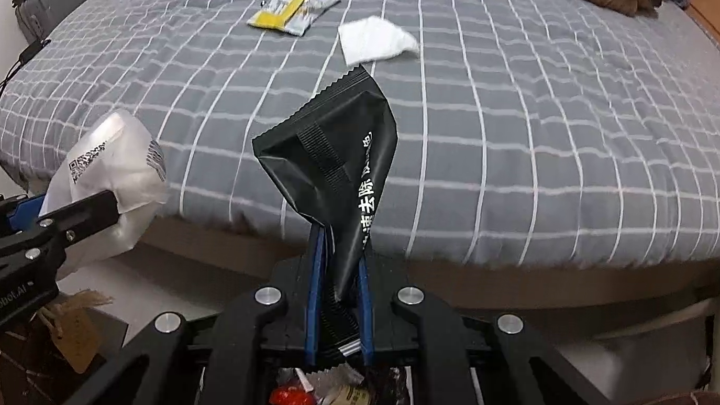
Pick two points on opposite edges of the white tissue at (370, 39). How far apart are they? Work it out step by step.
True span ~ 7.5 cm
Edges: (341, 45), (408, 32)
Apparent span = sqrt((408 - 341)**2 + (45 - 32)**2) = 68 px
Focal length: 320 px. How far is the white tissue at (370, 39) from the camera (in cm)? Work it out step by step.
Distance from the camera = focal length * true span / apparent span = 320 * 7.5 / 68 = 35.3 cm
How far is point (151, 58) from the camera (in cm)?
36.9
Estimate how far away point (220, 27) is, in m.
0.399
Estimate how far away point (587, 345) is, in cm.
49.6
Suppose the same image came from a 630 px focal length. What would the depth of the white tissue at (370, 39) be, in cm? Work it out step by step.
Distance from the camera = focal length * true span / apparent span = 630 * 7.5 / 68 = 69.5 cm
